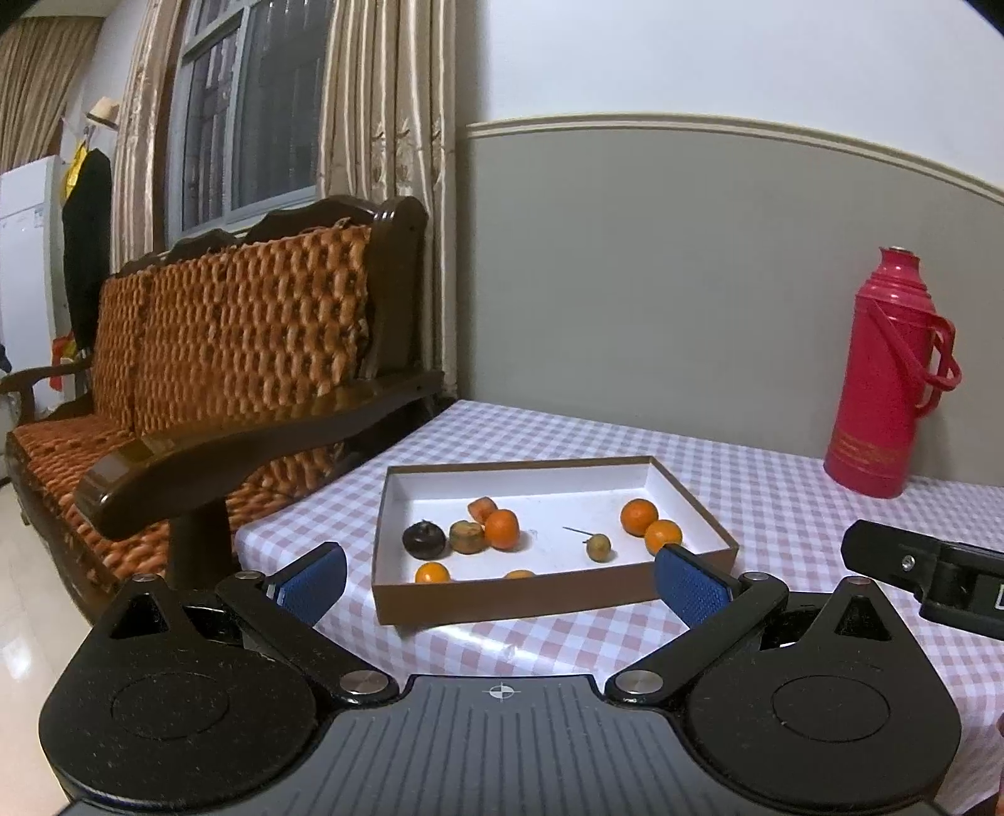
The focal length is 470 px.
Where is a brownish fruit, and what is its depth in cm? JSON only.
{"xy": [466, 537], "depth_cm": 44.6}
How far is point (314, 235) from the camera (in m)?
0.81
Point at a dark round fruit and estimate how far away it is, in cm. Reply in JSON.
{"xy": [425, 538], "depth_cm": 43.3}
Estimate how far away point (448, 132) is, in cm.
74.9
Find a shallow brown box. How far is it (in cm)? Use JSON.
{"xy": [502, 600], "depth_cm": 35.9}
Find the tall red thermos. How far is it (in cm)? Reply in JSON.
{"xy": [885, 377], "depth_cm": 49.2}
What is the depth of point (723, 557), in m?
0.38
